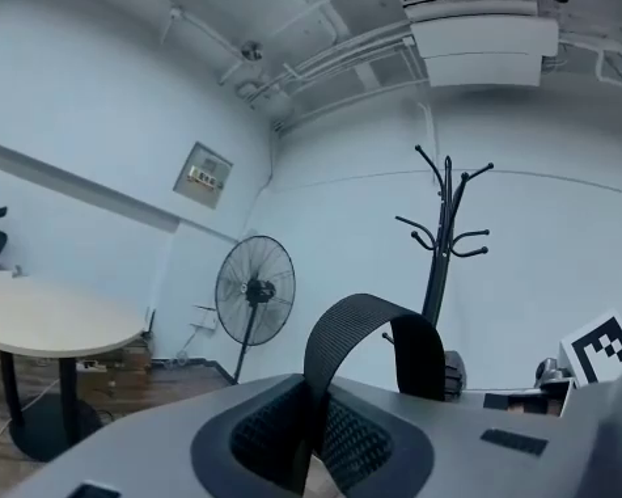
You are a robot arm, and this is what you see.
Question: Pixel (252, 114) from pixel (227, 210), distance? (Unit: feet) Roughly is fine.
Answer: 4 feet

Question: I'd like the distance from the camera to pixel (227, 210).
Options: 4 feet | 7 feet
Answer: 7 feet

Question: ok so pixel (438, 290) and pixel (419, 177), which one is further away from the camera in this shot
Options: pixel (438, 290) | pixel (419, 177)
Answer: pixel (419, 177)

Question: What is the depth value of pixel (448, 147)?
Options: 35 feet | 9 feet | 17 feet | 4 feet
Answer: 4 feet

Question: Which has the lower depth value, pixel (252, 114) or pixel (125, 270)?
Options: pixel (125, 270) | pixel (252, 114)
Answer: pixel (125, 270)

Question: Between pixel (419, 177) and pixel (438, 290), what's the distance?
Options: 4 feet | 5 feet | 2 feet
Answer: 4 feet

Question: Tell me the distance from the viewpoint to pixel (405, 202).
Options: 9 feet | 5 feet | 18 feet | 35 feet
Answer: 5 feet

